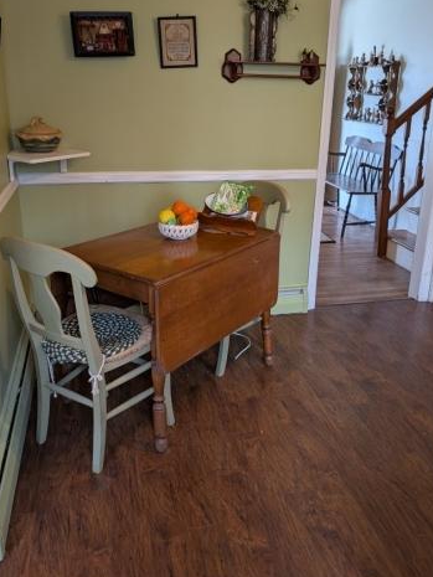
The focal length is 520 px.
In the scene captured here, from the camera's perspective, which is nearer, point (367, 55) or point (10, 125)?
point (10, 125)

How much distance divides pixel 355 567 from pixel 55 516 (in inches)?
38.2

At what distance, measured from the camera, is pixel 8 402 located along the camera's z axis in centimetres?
208

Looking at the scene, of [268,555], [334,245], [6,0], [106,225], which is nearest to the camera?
[268,555]

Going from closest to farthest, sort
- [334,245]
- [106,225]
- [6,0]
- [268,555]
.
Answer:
[268,555], [6,0], [106,225], [334,245]

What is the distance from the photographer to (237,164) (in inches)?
117

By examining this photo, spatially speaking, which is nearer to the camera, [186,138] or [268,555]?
[268,555]

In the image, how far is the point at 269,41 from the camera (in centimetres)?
270

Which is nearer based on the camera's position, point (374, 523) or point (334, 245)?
point (374, 523)

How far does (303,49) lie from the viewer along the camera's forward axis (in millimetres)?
2824

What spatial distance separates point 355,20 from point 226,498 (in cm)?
553

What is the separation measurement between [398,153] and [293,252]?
87.8 inches

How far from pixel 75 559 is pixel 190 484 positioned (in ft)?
1.49

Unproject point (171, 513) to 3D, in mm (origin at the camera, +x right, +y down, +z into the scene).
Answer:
(-149, 753, 1793)

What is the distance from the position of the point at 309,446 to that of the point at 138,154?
173cm

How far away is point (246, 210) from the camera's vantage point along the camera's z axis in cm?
245

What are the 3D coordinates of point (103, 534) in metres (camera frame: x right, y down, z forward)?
(-0.36, 0.78, 1.71)

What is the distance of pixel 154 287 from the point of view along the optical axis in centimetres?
183

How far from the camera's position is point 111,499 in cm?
184

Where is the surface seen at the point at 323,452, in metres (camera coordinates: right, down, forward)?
(0.42, 0.65, 2.09)

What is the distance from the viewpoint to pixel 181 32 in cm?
265

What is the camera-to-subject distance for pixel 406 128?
455 cm

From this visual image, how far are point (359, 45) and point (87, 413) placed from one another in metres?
5.12
